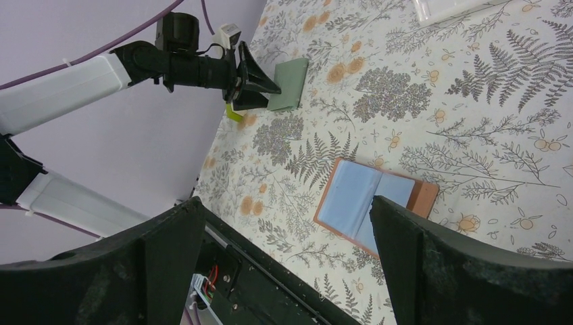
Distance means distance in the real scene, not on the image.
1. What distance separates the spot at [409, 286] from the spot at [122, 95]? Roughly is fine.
Close to 0.80 metres.
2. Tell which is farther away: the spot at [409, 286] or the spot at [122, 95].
I think the spot at [122, 95].
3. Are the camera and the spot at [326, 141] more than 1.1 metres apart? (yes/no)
no
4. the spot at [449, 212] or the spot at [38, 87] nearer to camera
the spot at [449, 212]
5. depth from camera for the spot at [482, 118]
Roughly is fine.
The depth is 0.32 metres.
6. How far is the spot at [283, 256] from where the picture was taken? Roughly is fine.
I'd say 0.47 metres.
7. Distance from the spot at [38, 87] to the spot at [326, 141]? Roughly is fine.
0.41 metres
